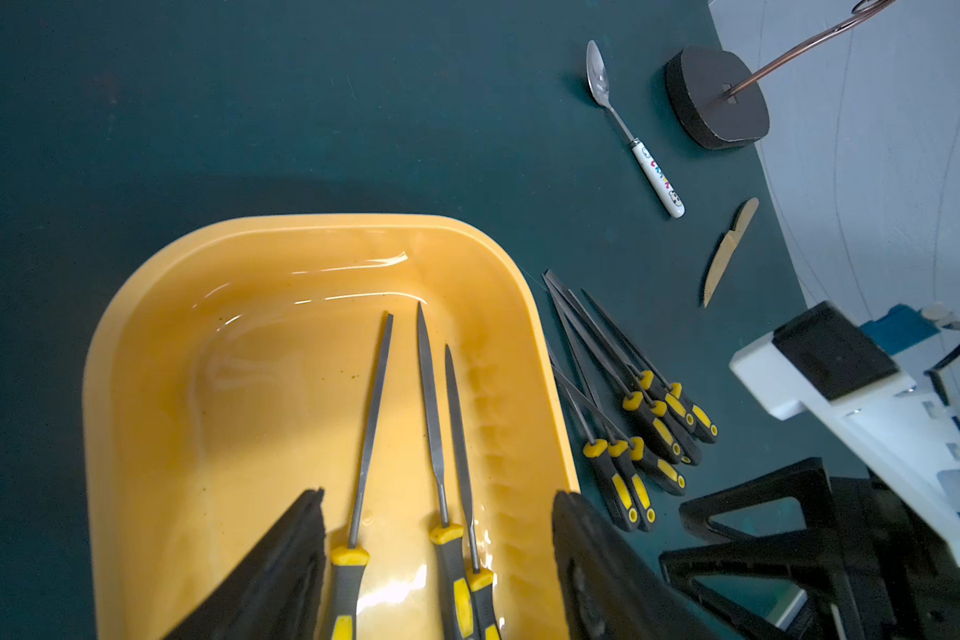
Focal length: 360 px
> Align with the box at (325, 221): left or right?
left
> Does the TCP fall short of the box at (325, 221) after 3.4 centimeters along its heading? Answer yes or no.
yes
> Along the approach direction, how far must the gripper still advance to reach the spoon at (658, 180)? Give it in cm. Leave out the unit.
30.8
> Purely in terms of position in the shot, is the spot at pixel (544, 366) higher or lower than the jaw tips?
higher
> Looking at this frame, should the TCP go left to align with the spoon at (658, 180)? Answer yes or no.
no
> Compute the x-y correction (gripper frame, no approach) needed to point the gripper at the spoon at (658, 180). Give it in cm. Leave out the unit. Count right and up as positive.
21.1, 3.7
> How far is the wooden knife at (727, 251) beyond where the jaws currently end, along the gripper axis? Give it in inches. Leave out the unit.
12.5
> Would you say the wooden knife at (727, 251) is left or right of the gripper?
right
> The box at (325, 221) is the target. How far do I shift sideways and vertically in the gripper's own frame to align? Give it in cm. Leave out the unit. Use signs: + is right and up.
-4.7, 5.4
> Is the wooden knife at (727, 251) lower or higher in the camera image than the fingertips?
higher
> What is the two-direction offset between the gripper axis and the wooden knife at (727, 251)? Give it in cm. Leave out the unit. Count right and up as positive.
31.2, -3.5
